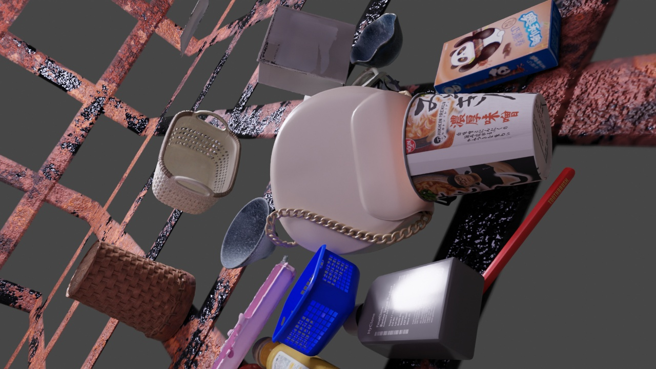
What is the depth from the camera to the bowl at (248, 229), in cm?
82.8
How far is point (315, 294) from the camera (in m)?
0.524
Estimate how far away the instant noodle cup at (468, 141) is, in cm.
49.5
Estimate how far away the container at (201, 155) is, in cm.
113.7
